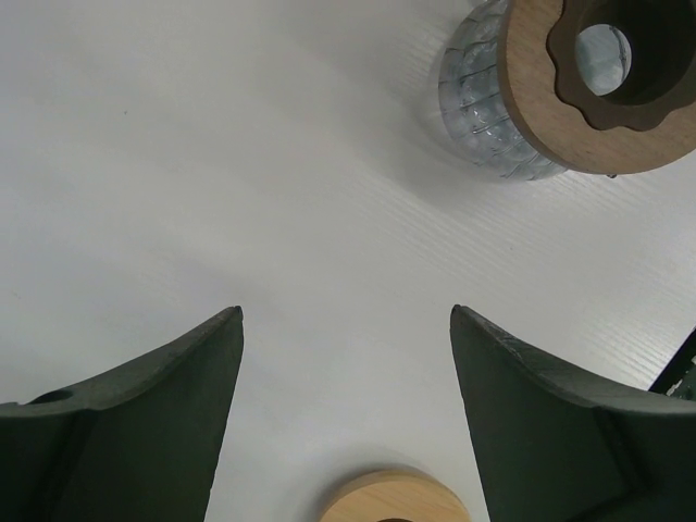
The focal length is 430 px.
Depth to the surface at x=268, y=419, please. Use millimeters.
Maybe 306 millimeters.
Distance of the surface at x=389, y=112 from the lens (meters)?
About 0.27 meters.
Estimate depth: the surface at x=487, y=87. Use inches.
The depth is 8 inches.
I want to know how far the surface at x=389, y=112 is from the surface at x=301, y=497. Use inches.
Around 11 inches.
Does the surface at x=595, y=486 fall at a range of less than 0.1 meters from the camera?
yes
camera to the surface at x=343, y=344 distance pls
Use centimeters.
It's 30 centimeters away.
